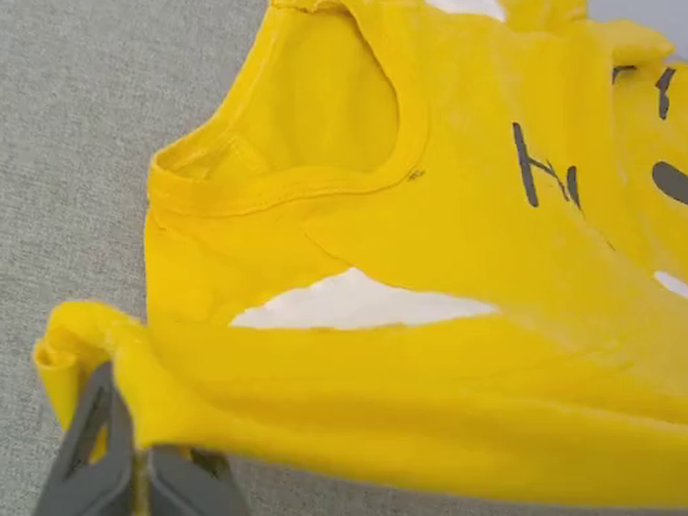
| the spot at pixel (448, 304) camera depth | 231 millimetres |
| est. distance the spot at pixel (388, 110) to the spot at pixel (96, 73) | 124 millimetres |
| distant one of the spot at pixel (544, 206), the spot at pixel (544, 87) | the spot at pixel (544, 87) |
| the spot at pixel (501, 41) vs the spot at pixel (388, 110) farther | the spot at pixel (501, 41) |
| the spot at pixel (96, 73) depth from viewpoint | 240 millimetres |
